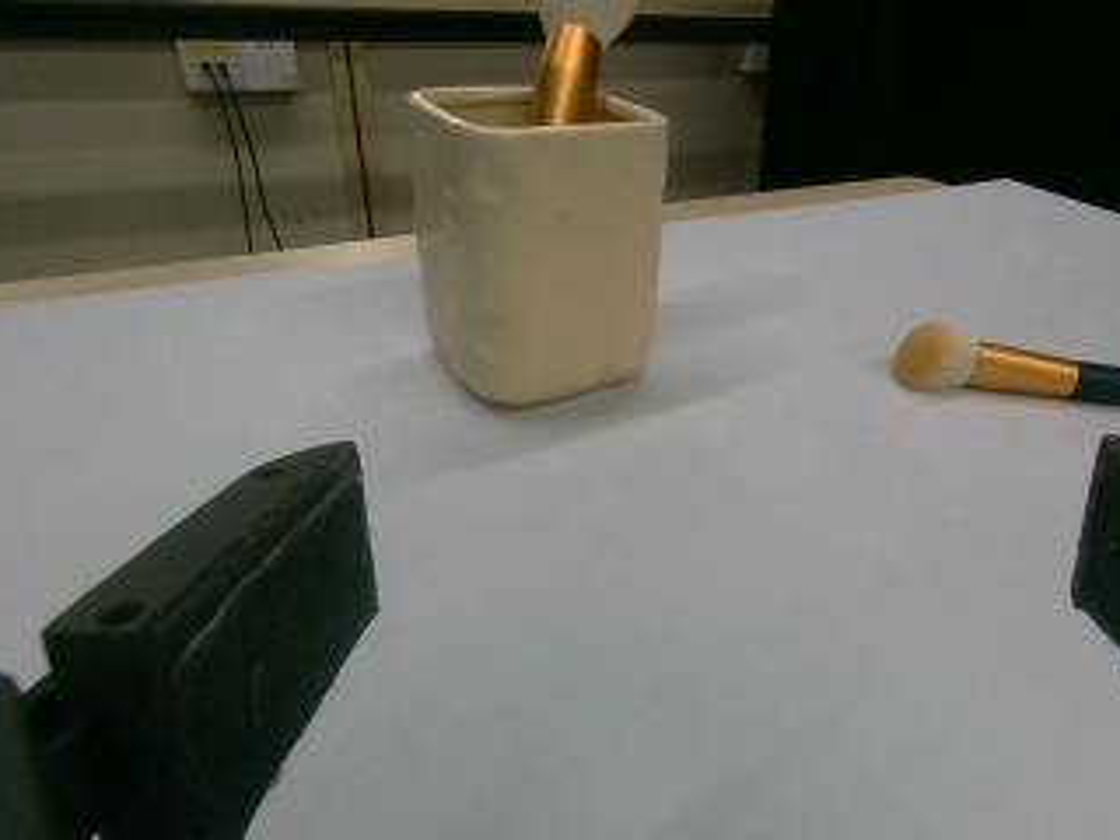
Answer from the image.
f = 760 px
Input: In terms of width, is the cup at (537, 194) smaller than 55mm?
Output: no
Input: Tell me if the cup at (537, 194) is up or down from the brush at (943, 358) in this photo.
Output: up
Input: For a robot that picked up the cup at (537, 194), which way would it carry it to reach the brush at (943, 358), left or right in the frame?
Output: right
